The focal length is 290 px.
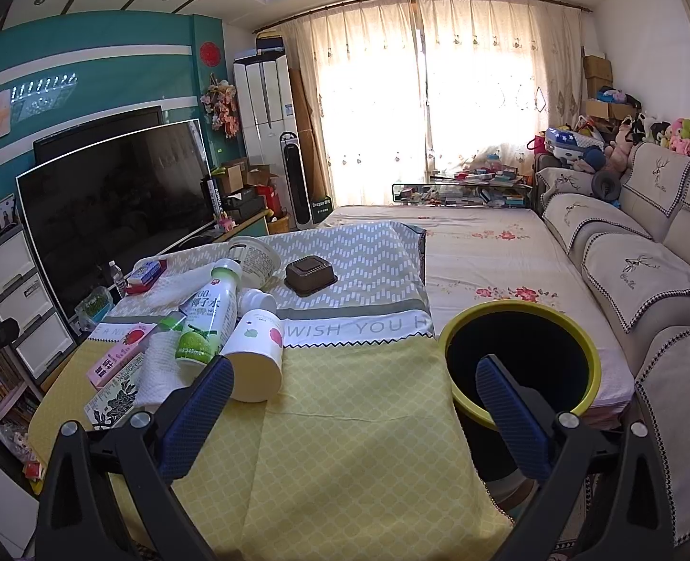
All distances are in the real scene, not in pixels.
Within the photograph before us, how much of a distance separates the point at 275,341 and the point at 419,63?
284.0 cm

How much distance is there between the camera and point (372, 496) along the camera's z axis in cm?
17.2

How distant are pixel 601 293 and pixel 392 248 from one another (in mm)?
1078

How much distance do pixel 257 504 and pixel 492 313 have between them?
0.39 m

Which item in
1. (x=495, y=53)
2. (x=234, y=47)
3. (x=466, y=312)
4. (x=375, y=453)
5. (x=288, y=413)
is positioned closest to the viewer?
(x=375, y=453)

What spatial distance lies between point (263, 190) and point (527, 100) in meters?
2.56

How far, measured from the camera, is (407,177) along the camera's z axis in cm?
273.6

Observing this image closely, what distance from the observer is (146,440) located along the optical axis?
56 mm

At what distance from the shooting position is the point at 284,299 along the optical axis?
42.2cm

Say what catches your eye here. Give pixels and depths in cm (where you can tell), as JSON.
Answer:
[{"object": "dark brown box", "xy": [309, 275], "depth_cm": 42.2}, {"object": "paper cup", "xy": [257, 356], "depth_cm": 24.0}, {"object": "sofa", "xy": [653, 289]}, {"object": "yellow-rimmed black bin", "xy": [519, 361], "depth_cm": 40.6}]

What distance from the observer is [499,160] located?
2312 mm

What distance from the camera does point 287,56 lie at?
2.29m

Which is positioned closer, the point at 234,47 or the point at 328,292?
the point at 328,292

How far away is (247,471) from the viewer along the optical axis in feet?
0.65

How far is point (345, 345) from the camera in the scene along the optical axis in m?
0.32

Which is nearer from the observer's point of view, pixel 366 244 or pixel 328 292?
pixel 328 292

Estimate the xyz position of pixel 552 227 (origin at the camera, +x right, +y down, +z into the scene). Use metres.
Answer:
(1.394, -0.354, 1.596)

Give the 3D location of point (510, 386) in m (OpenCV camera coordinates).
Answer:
(0.054, 0.035, 0.080)
